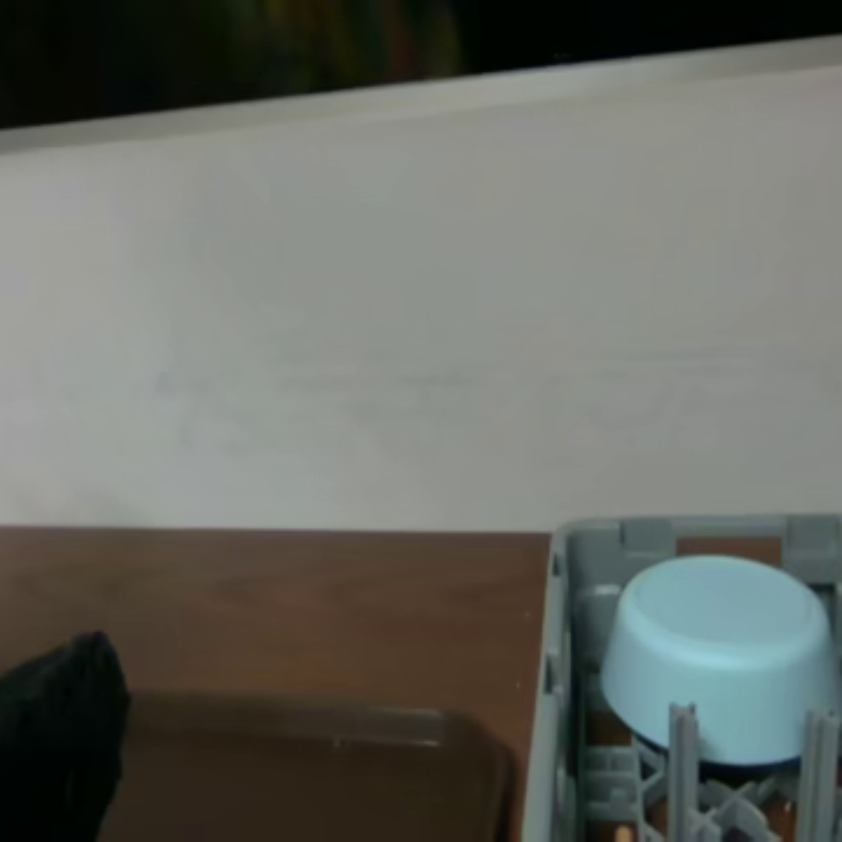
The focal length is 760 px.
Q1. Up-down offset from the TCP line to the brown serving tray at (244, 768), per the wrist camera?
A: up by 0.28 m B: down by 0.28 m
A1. B: down by 0.28 m

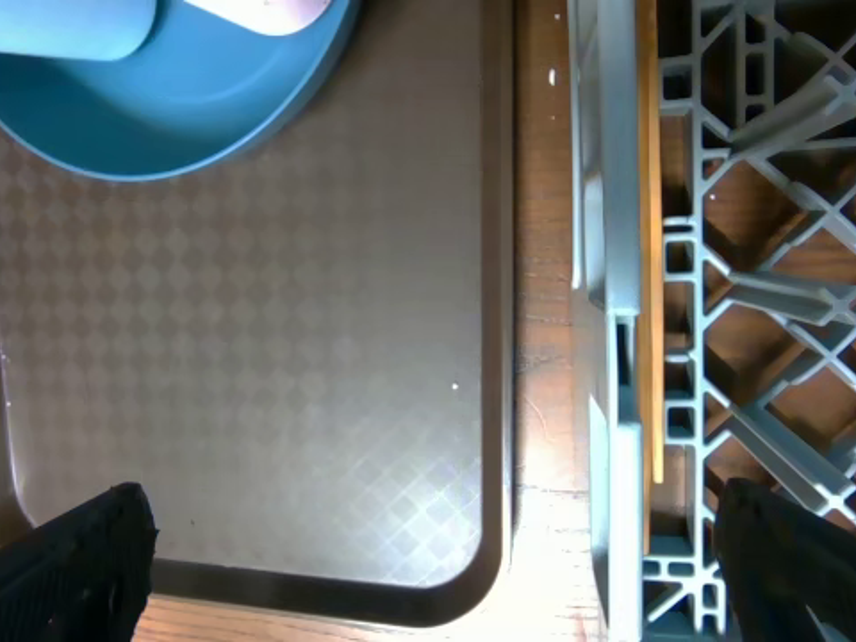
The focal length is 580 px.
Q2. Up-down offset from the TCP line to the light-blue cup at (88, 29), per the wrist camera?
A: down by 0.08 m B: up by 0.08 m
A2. B: up by 0.08 m

